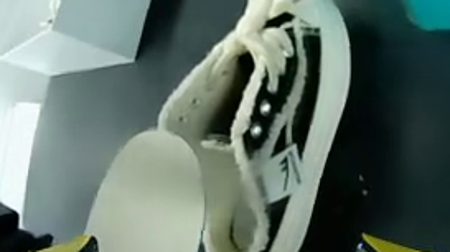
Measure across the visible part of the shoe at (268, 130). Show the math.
Real span ≈ 12.9 cm
Opposite edges: (169, 100), (328, 148)
Span in the image = sqrt((328 - 169)^2 + (148 - 100)^2) = 166 px
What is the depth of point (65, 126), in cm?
62.6
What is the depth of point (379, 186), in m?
0.246
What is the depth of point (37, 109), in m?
1.225
